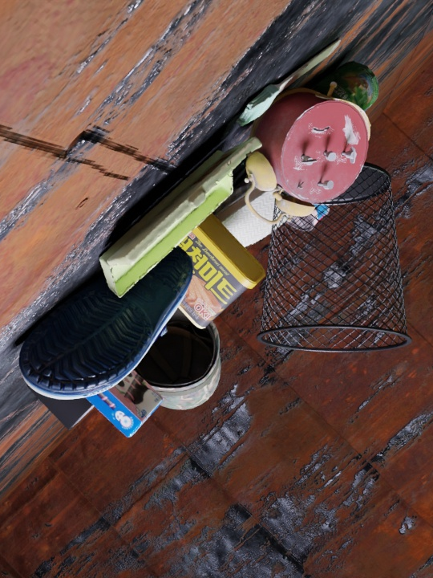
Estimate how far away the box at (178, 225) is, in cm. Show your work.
Opposite edges: (106, 281), (259, 140)
Physical size across the line of sight ≈ 21.5 cm
Size in the image = sqrt((259 - 106)^2 + (281 - 140)^2) = 208 px
Focal length ≈ 740 px
Distance = focal length * physical size / size in the image = 740 * 21.5 / 208 = 76.5 cm
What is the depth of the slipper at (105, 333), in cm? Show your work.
Opposite edges: (31, 389), (192, 260)
Physical size across the line of sight ≈ 23.1 cm
Size in the image = sqrt((192 - 31)^2 + (389 - 260)^2) = 206 px
Distance = focal length * physical size / size in the image = 740 * 23.1 / 206 = 83.0 cm
